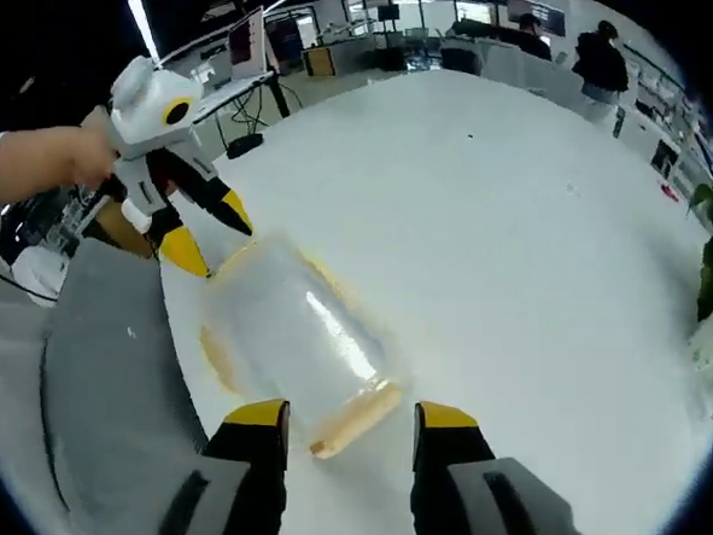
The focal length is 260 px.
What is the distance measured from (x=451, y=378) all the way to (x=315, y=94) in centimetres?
419.5

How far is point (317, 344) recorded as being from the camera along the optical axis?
230 millimetres

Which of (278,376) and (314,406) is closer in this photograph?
(314,406)

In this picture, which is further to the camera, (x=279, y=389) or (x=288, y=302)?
(x=288, y=302)

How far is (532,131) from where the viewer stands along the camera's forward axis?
1.341ft

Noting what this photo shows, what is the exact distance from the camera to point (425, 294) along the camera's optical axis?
24.1cm

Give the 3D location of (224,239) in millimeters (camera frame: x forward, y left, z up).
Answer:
(351, 200, 44)

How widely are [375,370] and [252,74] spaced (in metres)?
0.857

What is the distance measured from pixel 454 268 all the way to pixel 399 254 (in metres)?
0.061

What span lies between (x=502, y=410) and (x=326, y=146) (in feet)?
1.622

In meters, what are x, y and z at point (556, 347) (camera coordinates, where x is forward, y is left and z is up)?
(0.179, -0.193, -0.073)

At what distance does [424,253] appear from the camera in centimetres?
26.9

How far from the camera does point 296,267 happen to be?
291 mm

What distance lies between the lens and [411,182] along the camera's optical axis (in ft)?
1.124

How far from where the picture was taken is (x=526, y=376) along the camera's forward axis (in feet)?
0.568

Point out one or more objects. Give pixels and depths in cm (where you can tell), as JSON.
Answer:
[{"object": "person", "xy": [592, 53]}, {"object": "yellow latch", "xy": [354, 416], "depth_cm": 17.1}, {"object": "container", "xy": [291, 339], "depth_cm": 23.8}]

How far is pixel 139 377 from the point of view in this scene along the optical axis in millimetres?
197

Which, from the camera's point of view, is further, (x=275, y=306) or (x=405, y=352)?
(x=275, y=306)
